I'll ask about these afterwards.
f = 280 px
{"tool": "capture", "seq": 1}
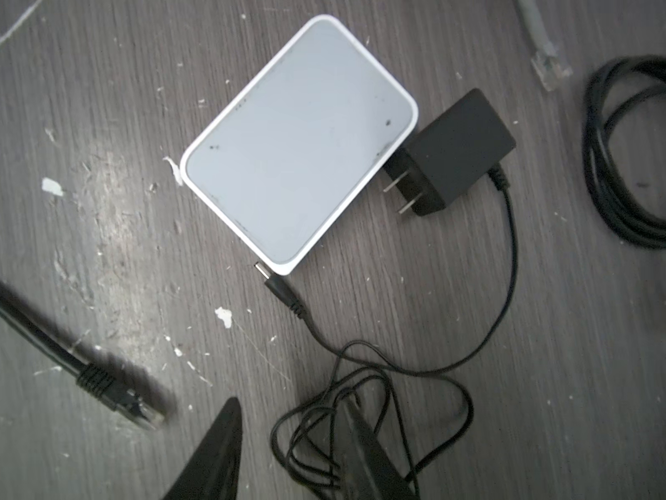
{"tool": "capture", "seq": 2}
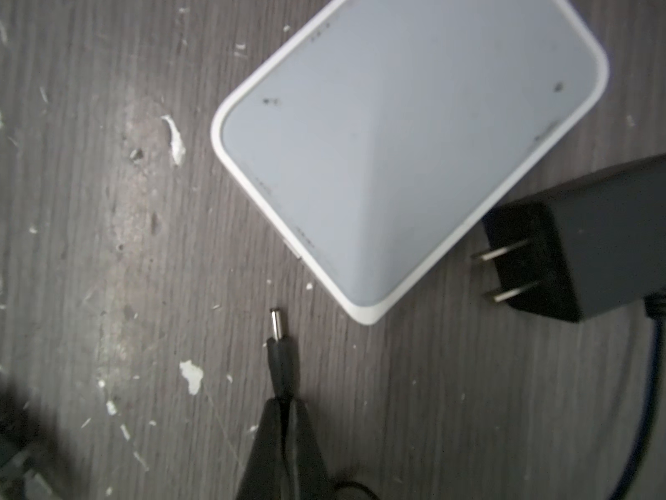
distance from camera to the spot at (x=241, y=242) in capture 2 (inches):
4
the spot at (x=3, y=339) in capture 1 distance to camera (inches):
4
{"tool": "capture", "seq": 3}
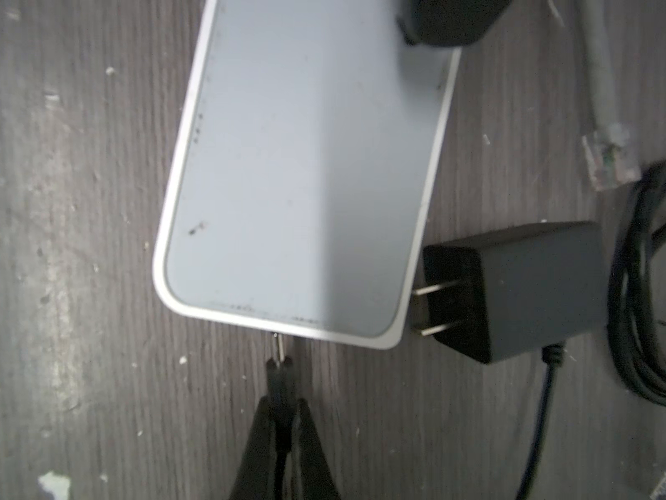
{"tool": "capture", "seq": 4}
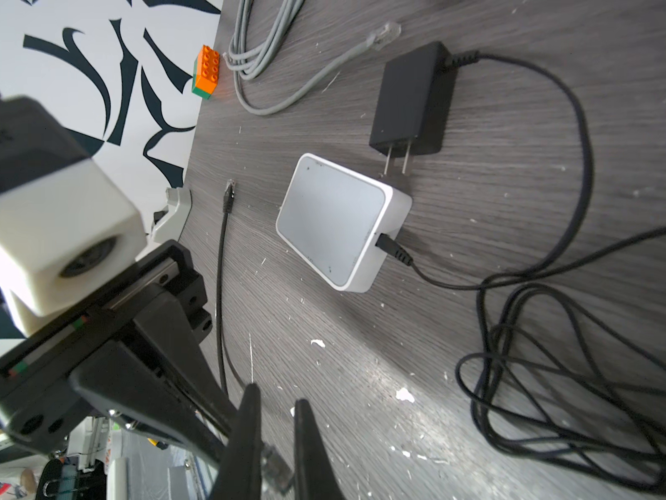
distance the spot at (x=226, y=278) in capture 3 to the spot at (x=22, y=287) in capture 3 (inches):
2
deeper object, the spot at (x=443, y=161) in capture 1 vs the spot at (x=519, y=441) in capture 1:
spot at (x=519, y=441) in capture 1
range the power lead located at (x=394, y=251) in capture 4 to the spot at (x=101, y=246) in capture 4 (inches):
6
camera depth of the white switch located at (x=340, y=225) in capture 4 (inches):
8
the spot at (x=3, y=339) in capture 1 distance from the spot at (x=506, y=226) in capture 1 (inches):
11
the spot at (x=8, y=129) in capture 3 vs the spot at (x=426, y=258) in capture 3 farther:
spot at (x=426, y=258) in capture 3
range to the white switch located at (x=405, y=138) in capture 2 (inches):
3
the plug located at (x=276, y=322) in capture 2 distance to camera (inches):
4
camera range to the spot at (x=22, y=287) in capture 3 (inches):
3
